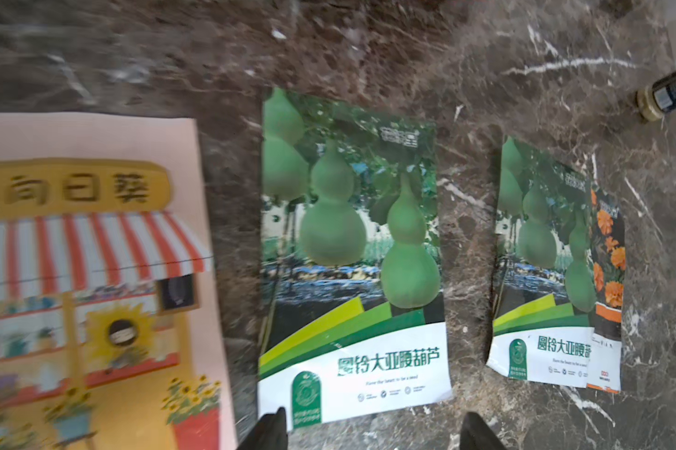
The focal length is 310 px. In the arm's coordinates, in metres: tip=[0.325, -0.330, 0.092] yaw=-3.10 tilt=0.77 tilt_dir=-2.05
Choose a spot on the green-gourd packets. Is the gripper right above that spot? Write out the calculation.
Green-gourd packets: pixel (351, 247)
Spot straight below the gripper: (304, 383)
Error right in the picture: about 0.026 m
Error up in the picture: about 0.071 m
Picture right, in the arm's axes = (cos(yaw), sin(yaw)) = (cos(-3.10), sin(-3.10)) = (-0.999, -0.042)
Picture up, in the arm's axes = (-sin(yaw), cos(yaw)) = (0.042, -0.999)
Move = error right * picture right + error up * picture up = 0.026 * (-0.999, -0.042) + 0.071 * (0.042, -0.999) = (-0.023, -0.072) m
Target = tip + move = (0.325, -0.330) + (-0.023, -0.072) = (0.302, -0.402) m
Length of the move = sqrt((-0.023)^2 + (-0.072)^2) = 0.076 m
Lined up (within 0.02 m)? 0.076 >= 0.02, so no
